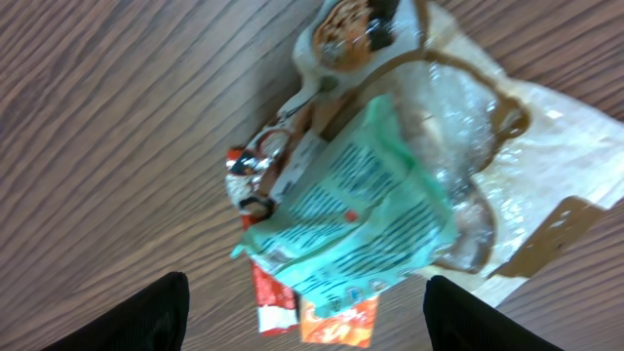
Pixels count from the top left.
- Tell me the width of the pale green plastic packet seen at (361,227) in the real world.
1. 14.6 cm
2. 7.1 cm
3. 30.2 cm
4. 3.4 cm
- 2. 7.1 cm
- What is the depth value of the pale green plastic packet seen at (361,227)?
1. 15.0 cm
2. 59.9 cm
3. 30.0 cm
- 1. 15.0 cm
